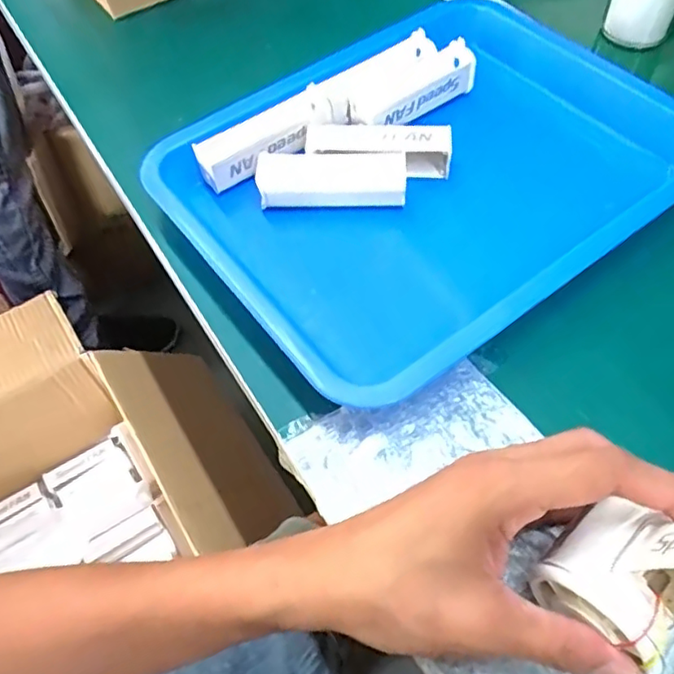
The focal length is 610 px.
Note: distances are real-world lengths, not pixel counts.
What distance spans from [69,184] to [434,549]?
998mm

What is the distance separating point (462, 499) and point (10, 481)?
794mm

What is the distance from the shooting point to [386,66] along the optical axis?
0.476 m

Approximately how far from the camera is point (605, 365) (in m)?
0.390

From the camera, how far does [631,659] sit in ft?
0.771

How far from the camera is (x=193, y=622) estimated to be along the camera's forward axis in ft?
0.872

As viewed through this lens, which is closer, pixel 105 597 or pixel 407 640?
pixel 407 640

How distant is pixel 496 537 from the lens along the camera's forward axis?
0.785ft

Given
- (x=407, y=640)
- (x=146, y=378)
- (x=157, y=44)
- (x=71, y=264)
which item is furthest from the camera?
(x=71, y=264)

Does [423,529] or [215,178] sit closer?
[423,529]

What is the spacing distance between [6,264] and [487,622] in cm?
106.1

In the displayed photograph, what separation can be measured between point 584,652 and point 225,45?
2.256ft

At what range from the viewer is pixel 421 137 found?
0.428 meters

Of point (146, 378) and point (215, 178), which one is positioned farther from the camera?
point (146, 378)

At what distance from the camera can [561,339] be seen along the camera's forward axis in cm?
38.7

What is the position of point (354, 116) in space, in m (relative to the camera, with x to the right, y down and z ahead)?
(0.013, -0.166, 0.458)

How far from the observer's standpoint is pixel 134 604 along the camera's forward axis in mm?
279

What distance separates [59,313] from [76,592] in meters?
0.605

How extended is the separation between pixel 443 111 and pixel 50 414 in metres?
0.609

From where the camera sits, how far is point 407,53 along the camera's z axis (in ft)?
1.578

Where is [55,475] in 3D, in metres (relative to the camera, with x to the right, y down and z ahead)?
(-0.401, 0.198, 0.866)

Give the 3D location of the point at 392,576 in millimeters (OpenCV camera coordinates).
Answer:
(22, 94, 239)

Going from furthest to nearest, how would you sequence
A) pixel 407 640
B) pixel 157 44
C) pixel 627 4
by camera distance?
pixel 157 44 > pixel 627 4 > pixel 407 640
